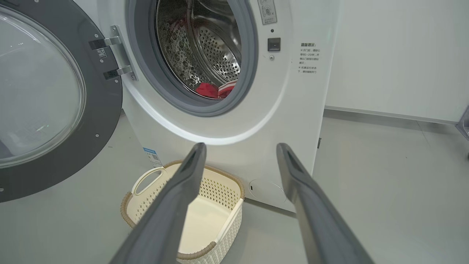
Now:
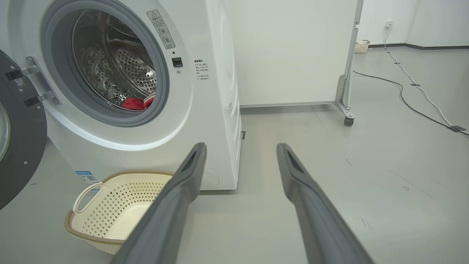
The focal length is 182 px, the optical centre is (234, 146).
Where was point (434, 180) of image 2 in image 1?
out of view
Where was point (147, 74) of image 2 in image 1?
[224, 57]
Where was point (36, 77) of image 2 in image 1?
[118, 48]
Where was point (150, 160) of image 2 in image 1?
[213, 155]
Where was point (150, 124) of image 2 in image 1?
[221, 117]
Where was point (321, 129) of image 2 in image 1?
[430, 156]
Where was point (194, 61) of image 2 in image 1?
[300, 45]
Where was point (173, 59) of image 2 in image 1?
[270, 40]
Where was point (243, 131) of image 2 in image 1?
[319, 138]
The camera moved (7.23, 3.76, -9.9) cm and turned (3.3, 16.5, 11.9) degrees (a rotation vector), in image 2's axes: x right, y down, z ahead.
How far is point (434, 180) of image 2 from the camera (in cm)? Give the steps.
Match in image 1: out of view, so can't triangulate
Depth ≈ 61.2 cm
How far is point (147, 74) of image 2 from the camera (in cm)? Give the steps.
Match in image 1: (224, 57)
Lens distortion: small
With the camera's turn undone = (224, 57) rotated by (-3.3, -16.5, -11.9) degrees = (152, 73)
Disparity in x = 152 - 147 = 5 px, too small to triangulate
Depth ≈ 78.3 cm
